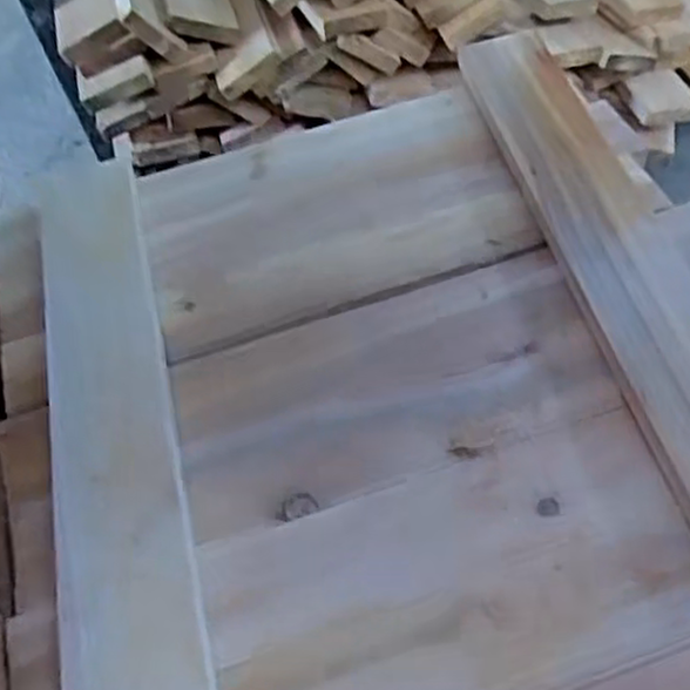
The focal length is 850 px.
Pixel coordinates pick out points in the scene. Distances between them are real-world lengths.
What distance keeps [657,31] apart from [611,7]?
0.061 metres

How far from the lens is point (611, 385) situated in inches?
20.48

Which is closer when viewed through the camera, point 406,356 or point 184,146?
point 406,356

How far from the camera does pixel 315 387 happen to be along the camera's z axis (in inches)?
21.55

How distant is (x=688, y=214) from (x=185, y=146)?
607mm

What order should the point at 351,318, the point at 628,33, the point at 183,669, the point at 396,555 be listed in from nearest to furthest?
the point at 183,669 < the point at 396,555 < the point at 351,318 < the point at 628,33

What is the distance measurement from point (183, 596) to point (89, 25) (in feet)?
2.208

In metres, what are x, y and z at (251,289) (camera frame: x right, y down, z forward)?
(-0.066, -0.039, 0.622)

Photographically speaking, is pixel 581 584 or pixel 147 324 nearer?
pixel 581 584

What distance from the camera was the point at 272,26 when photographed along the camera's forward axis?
903 millimetres

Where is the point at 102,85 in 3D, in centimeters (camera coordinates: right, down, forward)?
(-25.1, -26.9, 92.3)

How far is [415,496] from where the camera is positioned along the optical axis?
49.1 centimetres

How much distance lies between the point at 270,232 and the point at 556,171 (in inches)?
8.73

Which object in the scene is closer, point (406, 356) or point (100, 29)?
point (406, 356)

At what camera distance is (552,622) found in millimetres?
431

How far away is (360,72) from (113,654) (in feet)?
2.357

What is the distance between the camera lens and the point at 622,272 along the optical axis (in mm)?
584

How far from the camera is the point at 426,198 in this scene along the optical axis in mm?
667

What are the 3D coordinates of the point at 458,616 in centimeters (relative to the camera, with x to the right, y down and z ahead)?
(6.0, 14.3, 43.9)

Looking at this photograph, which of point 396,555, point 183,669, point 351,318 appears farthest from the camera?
point 351,318

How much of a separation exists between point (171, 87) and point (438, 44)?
297 mm

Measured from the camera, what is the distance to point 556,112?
684 millimetres

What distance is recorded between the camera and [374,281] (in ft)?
2.011
